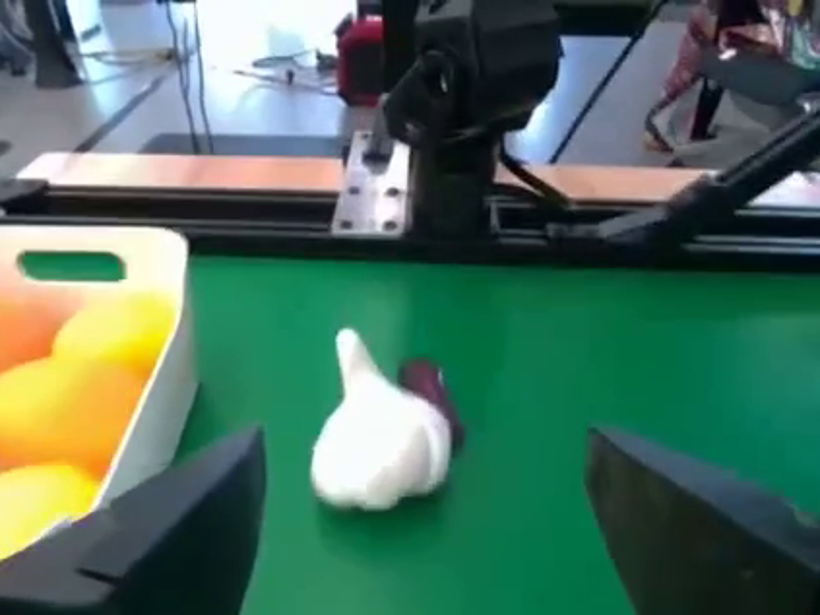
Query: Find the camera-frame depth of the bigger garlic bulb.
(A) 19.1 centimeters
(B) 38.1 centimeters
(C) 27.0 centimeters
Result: (C)
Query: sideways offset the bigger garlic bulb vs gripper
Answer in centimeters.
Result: left 0.8 centimeters
